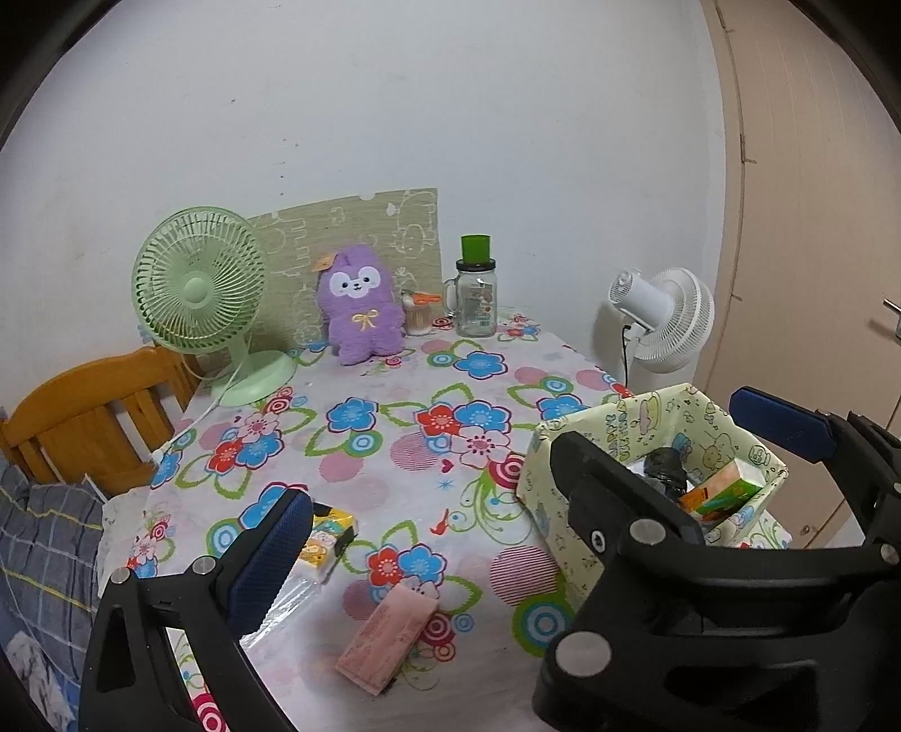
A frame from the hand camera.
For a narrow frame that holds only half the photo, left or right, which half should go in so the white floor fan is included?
right

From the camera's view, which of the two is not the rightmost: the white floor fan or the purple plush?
the purple plush

